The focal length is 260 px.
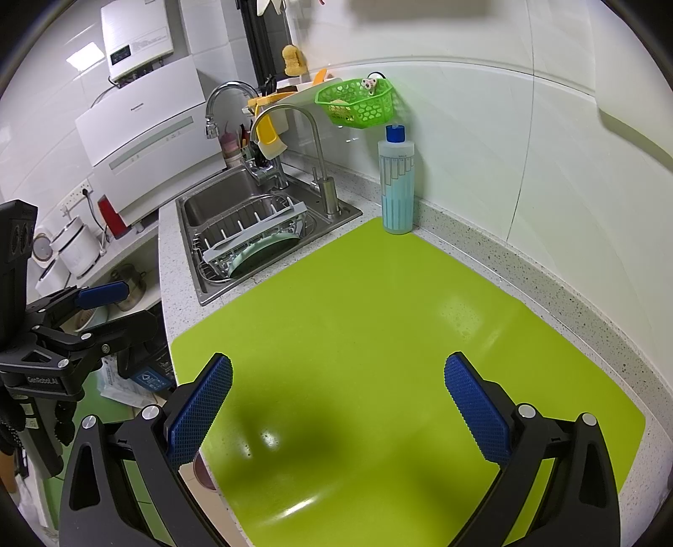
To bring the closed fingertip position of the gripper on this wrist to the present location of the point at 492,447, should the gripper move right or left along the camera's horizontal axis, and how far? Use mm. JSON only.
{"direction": "right", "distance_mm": 47}

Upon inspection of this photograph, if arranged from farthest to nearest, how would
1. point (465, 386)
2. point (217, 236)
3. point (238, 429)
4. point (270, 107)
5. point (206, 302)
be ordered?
point (217, 236), point (206, 302), point (270, 107), point (238, 429), point (465, 386)

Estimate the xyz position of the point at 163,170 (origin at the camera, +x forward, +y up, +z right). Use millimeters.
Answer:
(798, 469, -718)

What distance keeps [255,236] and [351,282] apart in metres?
0.186

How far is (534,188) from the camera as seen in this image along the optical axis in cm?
26.2

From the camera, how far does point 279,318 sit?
40.0 centimetres

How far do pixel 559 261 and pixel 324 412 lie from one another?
38.9 centimetres

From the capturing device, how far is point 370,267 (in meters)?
0.447

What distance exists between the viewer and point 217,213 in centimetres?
99.9

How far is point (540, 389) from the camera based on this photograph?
247 mm

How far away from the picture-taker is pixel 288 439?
0.885ft

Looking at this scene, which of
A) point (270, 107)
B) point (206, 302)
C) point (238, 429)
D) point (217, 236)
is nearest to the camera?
point (238, 429)

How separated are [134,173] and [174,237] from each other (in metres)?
0.438

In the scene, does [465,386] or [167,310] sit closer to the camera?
[465,386]

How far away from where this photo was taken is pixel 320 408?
0.294 m

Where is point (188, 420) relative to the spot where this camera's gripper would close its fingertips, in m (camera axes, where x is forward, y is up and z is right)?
(-0.061, -0.010, -0.053)

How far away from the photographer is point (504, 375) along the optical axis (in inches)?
10.89

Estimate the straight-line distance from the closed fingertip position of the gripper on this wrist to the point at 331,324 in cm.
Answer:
25.1

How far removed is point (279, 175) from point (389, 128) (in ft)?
1.444

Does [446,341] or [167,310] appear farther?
[167,310]

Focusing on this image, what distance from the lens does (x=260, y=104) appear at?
0.400 metres

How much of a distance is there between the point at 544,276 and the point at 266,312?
1.469 feet

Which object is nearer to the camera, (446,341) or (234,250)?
(446,341)

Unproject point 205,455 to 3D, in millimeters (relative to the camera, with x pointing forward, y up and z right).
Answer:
(256, -227, -180)

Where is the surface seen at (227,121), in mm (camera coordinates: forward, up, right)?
(973, 782, -539)

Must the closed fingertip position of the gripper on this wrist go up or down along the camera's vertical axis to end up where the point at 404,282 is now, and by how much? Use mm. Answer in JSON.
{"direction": "up", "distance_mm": 41}

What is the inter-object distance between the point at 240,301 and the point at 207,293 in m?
0.098
